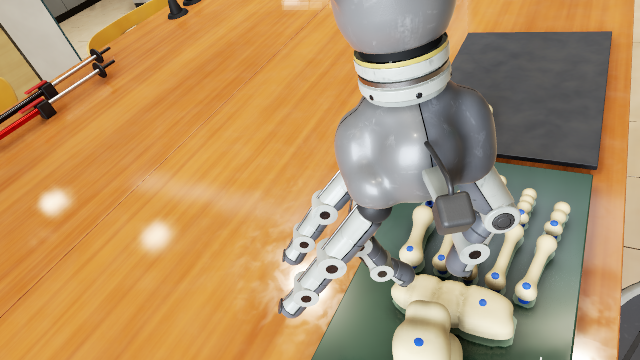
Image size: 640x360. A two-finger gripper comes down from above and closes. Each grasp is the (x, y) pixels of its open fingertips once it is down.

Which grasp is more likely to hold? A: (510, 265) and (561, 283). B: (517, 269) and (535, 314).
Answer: A

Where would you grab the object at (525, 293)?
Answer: [[519, 266], [552, 278]]

